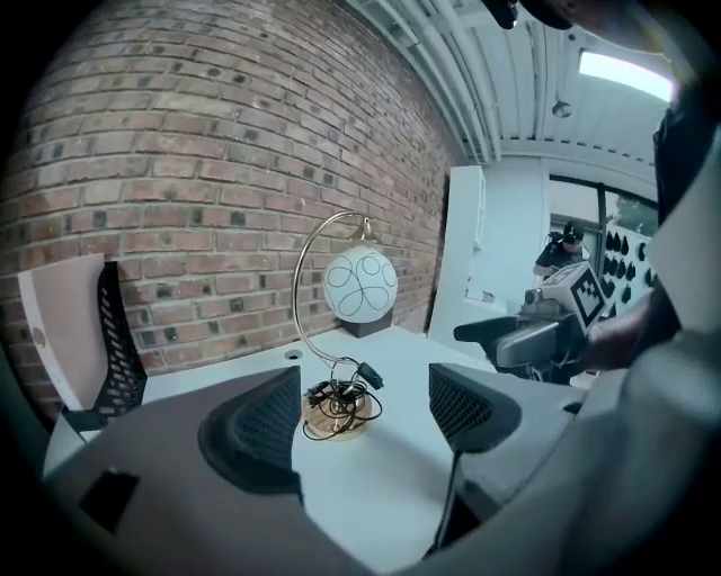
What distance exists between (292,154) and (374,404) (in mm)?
726

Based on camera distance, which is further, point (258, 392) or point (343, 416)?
point (343, 416)

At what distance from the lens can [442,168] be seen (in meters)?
1.212

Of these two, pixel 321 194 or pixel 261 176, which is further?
pixel 321 194

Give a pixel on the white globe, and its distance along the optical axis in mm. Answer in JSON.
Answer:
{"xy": [361, 281], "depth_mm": 246}

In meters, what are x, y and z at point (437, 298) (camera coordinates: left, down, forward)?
(-0.666, 0.118, 1.435)

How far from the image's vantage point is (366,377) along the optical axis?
293 mm

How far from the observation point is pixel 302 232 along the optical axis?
1.699 feet

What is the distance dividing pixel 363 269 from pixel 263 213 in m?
0.370

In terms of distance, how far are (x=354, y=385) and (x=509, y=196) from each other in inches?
107.44

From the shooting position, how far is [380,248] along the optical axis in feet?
2.706

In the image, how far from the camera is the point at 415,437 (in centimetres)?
27.2

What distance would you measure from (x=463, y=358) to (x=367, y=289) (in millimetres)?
553

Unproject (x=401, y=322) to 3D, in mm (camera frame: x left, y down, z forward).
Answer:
(-279, 265, 1185)

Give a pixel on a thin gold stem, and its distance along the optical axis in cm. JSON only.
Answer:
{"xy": [294, 296], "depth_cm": 20.3}

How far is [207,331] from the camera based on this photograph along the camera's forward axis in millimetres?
360

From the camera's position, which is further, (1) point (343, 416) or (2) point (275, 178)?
(2) point (275, 178)

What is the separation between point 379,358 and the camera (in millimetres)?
540

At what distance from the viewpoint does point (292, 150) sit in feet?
1.357
